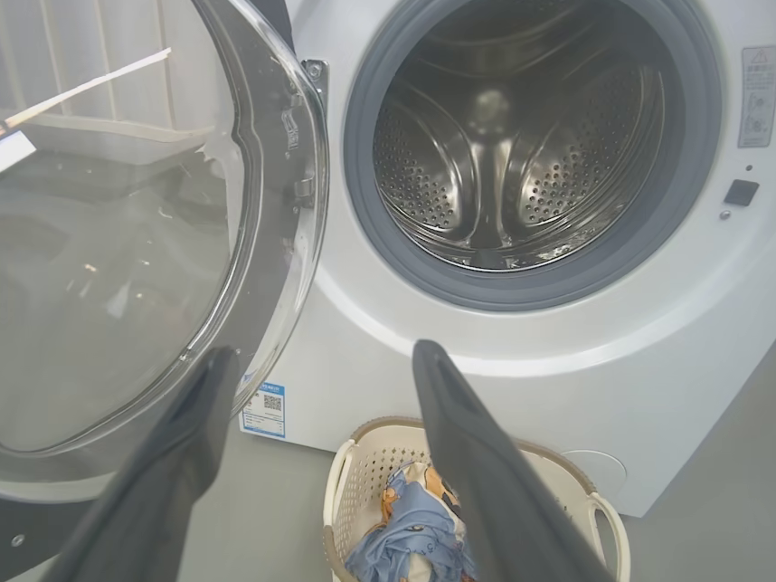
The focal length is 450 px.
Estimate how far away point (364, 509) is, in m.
0.54
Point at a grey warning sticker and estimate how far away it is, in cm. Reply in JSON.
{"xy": [758, 96], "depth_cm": 34.5}
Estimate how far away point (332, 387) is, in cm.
58.5
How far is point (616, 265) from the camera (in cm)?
43.9
